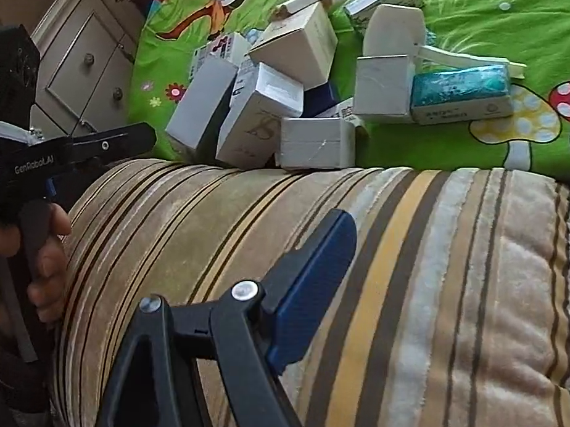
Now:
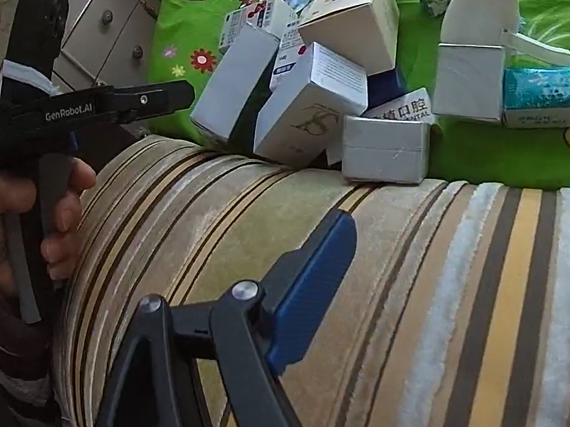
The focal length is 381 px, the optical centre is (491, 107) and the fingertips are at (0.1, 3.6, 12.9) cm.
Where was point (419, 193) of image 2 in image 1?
[338, 174]
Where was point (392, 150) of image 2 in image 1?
[318, 142]
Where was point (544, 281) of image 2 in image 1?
[421, 229]
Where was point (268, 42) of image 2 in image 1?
[228, 69]
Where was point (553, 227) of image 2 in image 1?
[439, 191]
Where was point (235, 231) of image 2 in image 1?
[196, 210]
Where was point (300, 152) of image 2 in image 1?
[254, 156]
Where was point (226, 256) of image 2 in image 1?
[187, 228]
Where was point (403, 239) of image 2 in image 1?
[317, 204]
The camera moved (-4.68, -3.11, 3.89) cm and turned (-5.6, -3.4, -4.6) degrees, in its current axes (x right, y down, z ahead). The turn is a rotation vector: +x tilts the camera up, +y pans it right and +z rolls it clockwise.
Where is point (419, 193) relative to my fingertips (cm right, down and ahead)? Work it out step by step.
Match in image 1: (338, 174)
Lens distortion: significant, but it mostly cancels in the depth
Corrected for the turn = (338, 174) rotated by (5.6, 3.4, 4.6) degrees = (362, 124)
Disparity in y = 124 − 193 = -69 px
Pixels from centre = 124 − 107 = 17 px
Depth = (focal length × move down − pixels from centre × move ahead) ÷ disparity = (381 × (-3.11) − 17 × 3.89) ÷ (-69) = (-1184.91 − 66.13) ÷ (-69) = -1251.04 ÷ (-69) = 18.1 cm
Right of the camera = (x − centre x) × depth ÷ focal length = (419 − 491) × 18.1 ÷ 381 = -3.4 cm
Down from the camera = (y − centre y) × depth ÷ focal length = (193 − 107) × 18.1 ÷ 381 = 4.1 cm
From the fingertips = (right, down, depth) − fingertips = (-3.4, 4.1, 18.1) − (0.1, 3.6, 12.9) = (-3.5, 0.5, 5.2) cm
Between the fingers? no
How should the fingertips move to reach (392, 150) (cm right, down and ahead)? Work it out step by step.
Match in image 1: (318, 142)
Lens distortion: significant, but it mostly cancels in the depth
Corrected for the turn = (318, 142) rotated by (5.6, 3.4, 4.6) degrees = (344, 92)
Disparity in y = 92 − 150 = -58 px
Pixels from centre = 92 − 107 = -15 px
Depth = (focal length × move down − pixels from centre × move ahead) ÷ disparity = (381 × (-3.11) − (-15) × 3.89) ÷ (-58) = (-1184.91 − (-58.35)) ÷ (-58) = -1126.56 ÷ (-58) = 19.4 cm
Right of the camera ≈ -5.2 cm
Down from the camera ≈ 2.2 cm
From the fingertips = (right, down, depth) − fingertips = (-5.2, 2.2, 19.4) − (0.1, 3.6, 12.9) = (-5.3, -1.4, 6.5) cm
Between the fingers? no
